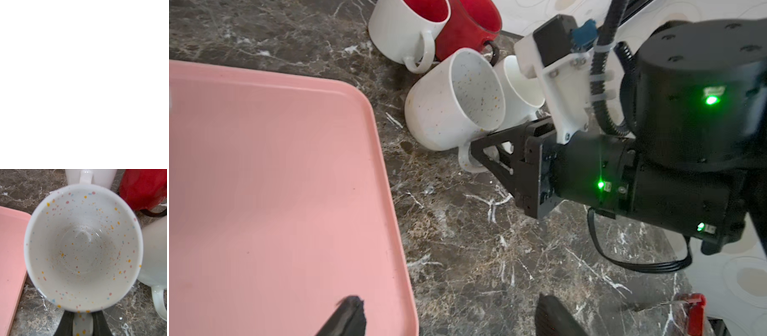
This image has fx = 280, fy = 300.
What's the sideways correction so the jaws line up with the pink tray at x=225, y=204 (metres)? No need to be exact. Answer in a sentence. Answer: The lateral move that lines the hand up with the pink tray at x=225, y=204 is 0.17 m to the left.
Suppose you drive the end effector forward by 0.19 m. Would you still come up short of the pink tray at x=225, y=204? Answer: no
